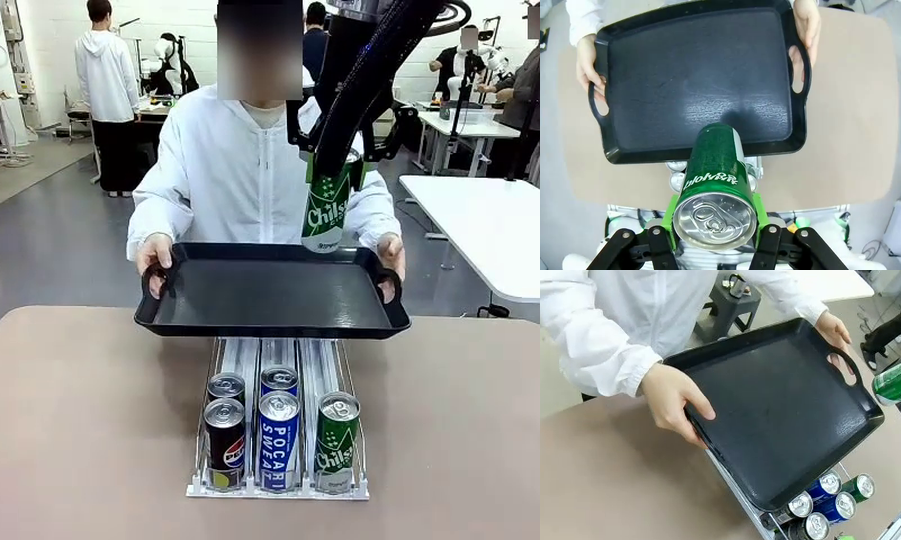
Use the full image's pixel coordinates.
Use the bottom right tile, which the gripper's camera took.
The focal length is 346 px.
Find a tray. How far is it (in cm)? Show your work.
Location: (788, 411)
Edges: (733, 336), (826, 471)
Apparent span = √((826 - 733)² + (471 - 336)²) = 164 px
Physical span ≈ 28.6 cm
Distance from the camera = focal length × physical span / apparent span = 346 × 28.6 / 164 = 60.3 cm
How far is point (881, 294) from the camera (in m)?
3.434
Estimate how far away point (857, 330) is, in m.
2.831
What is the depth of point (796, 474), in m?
0.543
